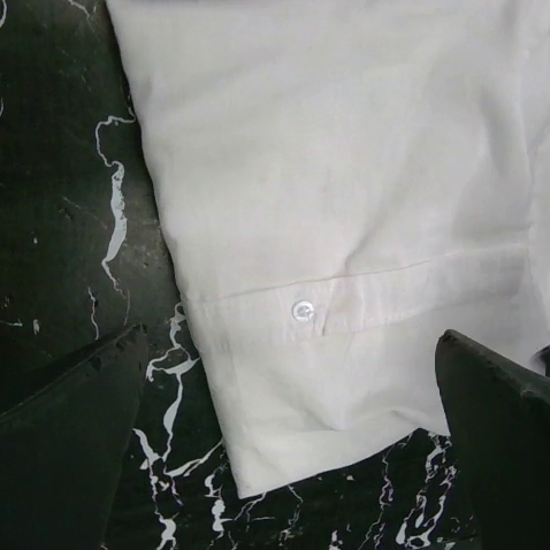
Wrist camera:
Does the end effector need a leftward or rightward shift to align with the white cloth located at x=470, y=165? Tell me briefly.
Right!
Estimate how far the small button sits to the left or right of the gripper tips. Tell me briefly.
That's 6 millimeters to the right.
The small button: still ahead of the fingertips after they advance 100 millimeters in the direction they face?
No
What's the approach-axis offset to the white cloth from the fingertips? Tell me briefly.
147 millimeters more.
